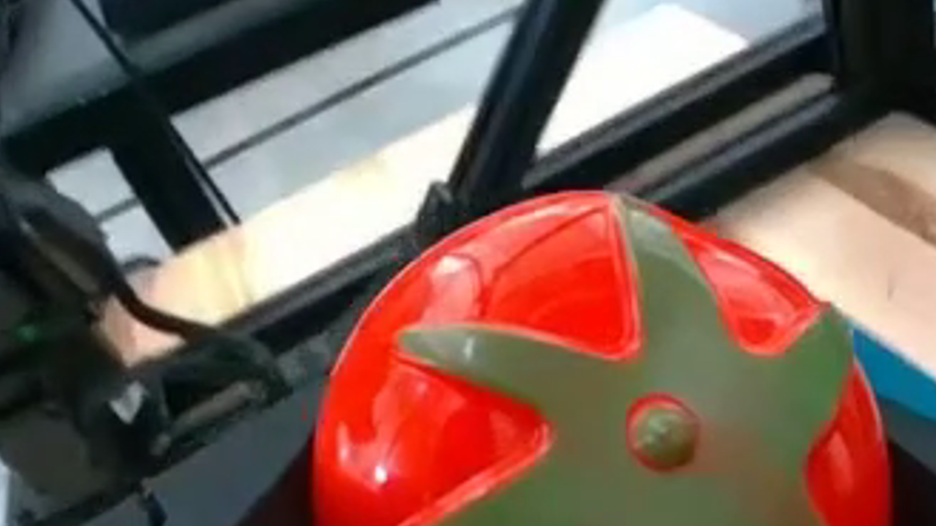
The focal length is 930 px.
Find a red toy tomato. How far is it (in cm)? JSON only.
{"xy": [607, 462], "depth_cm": 7.5}
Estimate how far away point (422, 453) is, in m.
0.078
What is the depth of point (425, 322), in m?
0.084
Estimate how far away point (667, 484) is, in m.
0.075
